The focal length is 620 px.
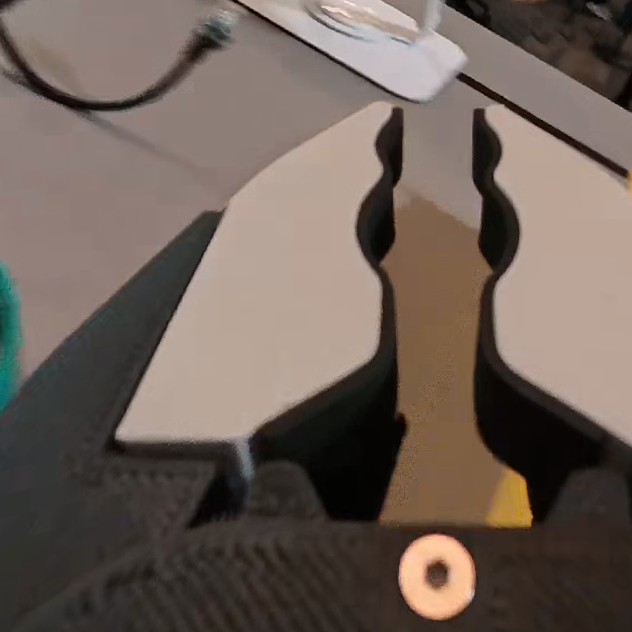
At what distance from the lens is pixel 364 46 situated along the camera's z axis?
0.525 meters

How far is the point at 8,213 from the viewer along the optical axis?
313 mm

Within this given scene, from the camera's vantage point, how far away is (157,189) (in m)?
0.349

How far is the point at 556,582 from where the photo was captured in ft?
0.181

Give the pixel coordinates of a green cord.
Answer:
(5,329)

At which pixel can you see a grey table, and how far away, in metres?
(100,167), 0.346 metres

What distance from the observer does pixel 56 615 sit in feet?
0.199

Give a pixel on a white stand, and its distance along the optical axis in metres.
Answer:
(341, 30), 0.523 metres
